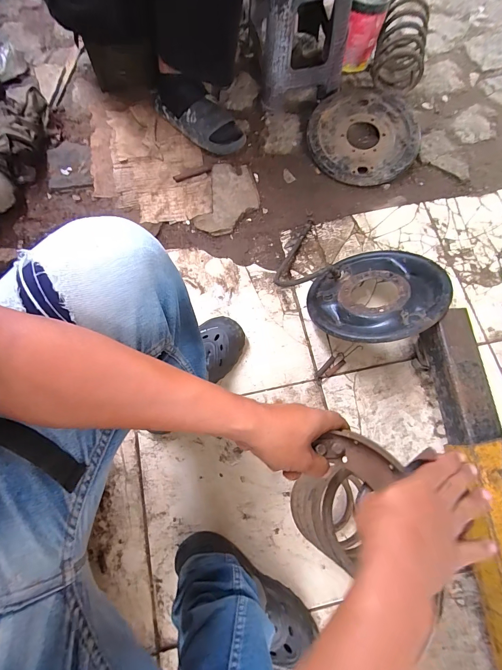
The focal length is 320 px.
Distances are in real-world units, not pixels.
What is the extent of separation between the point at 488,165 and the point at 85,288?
3.419 ft

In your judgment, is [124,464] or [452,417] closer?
[452,417]

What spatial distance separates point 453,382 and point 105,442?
0.530 m

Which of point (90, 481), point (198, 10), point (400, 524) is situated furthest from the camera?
point (198, 10)

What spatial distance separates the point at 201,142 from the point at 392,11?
61.5 centimetres

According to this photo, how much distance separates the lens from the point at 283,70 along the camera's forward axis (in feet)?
2.687

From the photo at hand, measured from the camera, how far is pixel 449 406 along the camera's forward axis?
540mm

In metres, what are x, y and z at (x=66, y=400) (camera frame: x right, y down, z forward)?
(-0.130, 0.046, 0.222)

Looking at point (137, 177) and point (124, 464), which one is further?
point (137, 177)

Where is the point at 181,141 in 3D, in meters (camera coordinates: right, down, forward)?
(-0.195, -0.541, 0.884)

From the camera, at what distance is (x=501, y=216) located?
0.806 m

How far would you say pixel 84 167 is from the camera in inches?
33.14

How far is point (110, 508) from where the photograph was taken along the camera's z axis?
614 mm

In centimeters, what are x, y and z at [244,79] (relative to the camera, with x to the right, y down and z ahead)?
(-2.0, -76.6, 94.6)

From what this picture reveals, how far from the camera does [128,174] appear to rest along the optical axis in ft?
2.764

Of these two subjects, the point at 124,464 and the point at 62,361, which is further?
the point at 124,464

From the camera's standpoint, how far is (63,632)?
26.4 centimetres

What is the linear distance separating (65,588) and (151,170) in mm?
889

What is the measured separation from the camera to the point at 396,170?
32.01 inches

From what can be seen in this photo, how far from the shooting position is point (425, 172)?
0.836 metres

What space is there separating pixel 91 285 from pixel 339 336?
1.493 ft

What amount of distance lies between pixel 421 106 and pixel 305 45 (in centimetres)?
42.0

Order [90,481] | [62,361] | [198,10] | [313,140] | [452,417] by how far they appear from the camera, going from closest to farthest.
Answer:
1. [62,361]
2. [90,481]
3. [452,417]
4. [198,10]
5. [313,140]
